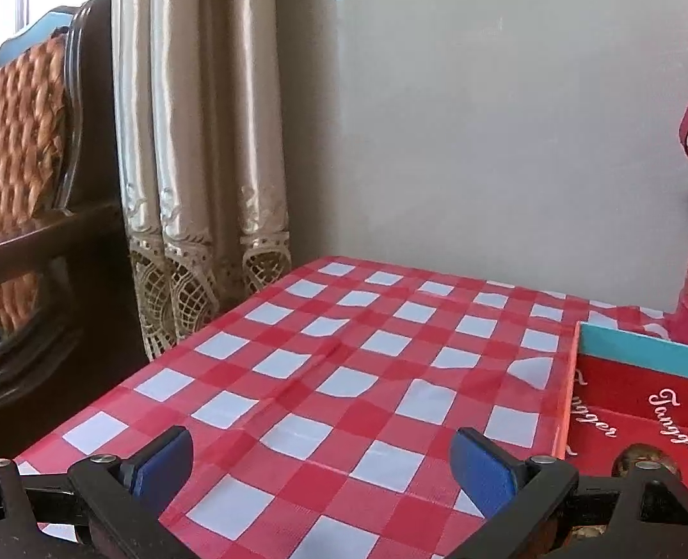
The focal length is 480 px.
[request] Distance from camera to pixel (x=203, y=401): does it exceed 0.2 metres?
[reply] Yes.
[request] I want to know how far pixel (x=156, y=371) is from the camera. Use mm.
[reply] 333 millimetres.
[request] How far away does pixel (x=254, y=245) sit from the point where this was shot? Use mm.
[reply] 583 millimetres.
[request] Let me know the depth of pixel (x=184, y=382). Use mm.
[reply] 320 millimetres.
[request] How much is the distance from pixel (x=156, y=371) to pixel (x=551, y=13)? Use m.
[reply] 0.517 metres.
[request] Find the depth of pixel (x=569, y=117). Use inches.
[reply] 17.8 inches.
